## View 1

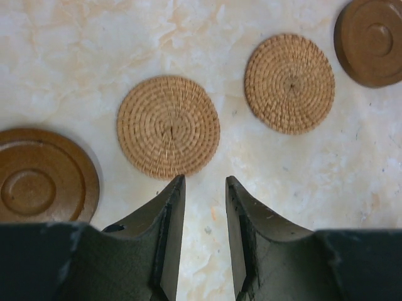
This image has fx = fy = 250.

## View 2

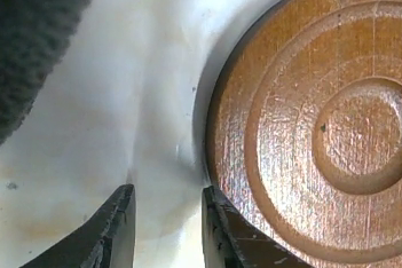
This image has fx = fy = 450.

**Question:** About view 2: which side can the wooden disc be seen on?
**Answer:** Right

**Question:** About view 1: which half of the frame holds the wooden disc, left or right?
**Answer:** Right

